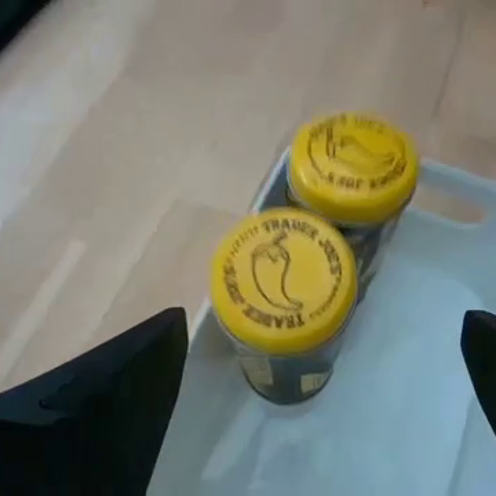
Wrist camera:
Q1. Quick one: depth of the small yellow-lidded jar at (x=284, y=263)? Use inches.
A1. That's 5.7 inches.

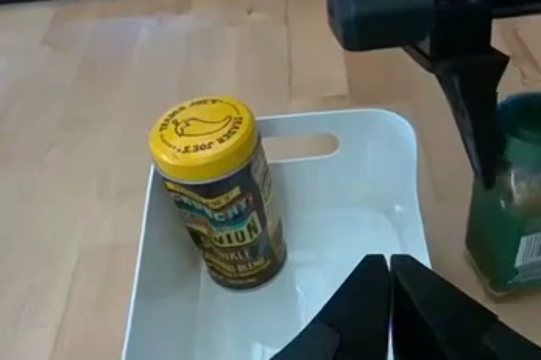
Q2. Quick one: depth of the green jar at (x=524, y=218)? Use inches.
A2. That's 9.1 inches.

